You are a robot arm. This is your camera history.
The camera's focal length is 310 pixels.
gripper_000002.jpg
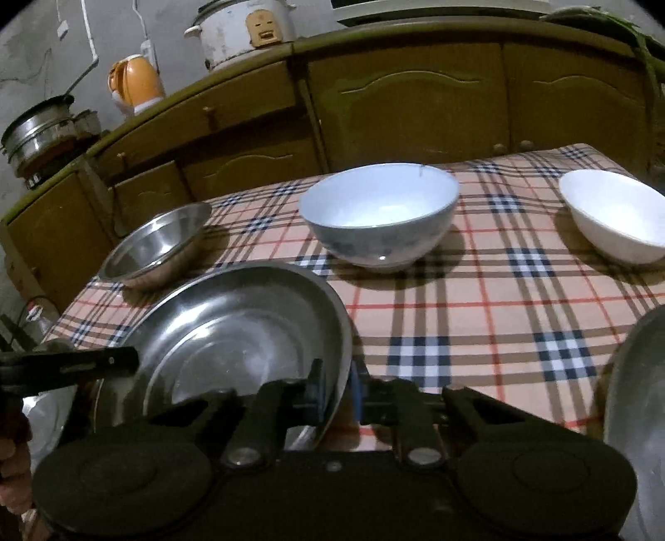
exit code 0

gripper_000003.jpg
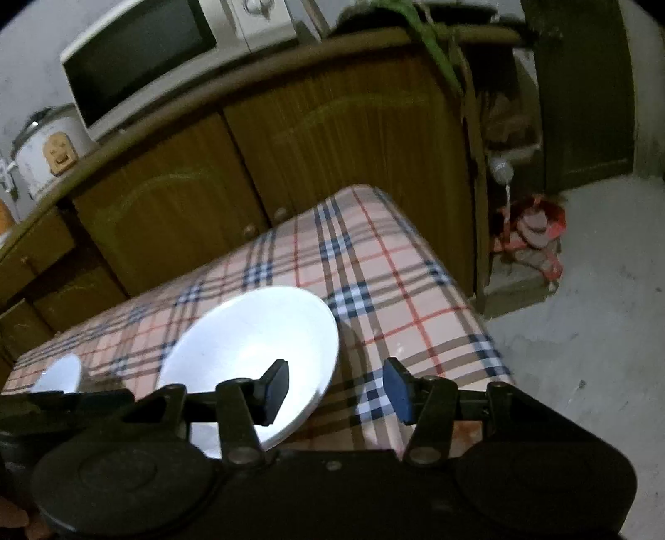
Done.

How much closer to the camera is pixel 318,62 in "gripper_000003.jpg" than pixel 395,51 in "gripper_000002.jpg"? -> 5.4 cm.
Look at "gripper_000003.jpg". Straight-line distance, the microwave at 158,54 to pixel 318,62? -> 29.8 cm.
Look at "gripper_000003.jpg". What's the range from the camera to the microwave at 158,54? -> 35.4 cm.
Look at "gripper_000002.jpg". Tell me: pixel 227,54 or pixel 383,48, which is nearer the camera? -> Pixel 383,48.
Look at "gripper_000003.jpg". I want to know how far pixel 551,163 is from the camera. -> 96.3 cm.
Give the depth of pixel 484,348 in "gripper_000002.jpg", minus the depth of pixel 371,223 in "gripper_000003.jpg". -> -18.3 cm.
